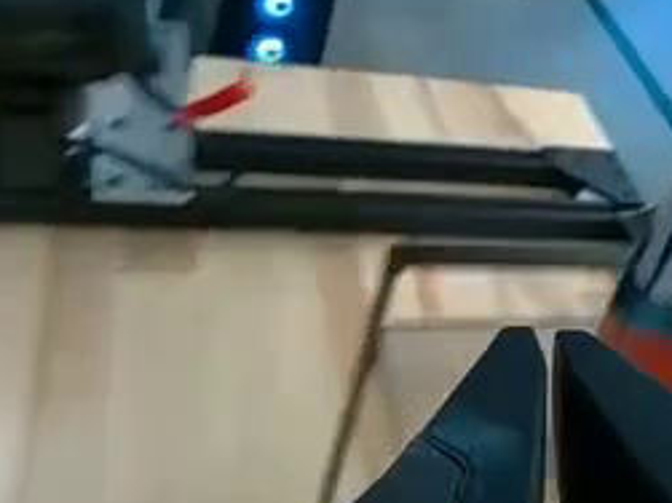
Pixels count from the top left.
Q1. which is nearer, point x=435, y=33 or point x=14, y=124
A1. The closer one is point x=14, y=124.

Q2. Can you tell if point x=89, y=399 is more than 30 centimetres away from the camera? Reply YES or NO.
A2. YES

Q3. Find the depth of point x=352, y=210.
A3. 52.7 centimetres, roughly.

Q4. how far away is point x=210, y=346 from point x=14, y=124
A4. That's roughly 14.8 centimetres.

Q5. How far back from the lens is point x=210, y=346?
A5. 45.4 centimetres or so.

Q6. From the viewpoint of this shot, is point x=186, y=284 under 20 centimetres away? Reply YES or NO.
A6. NO

Q7. Any idea how far point x=352, y=210 is from point x=6, y=338?
A7. Close to 19.6 centimetres.

Q8. How far back from the lens is point x=6, y=338?
A8. Around 43.9 centimetres.

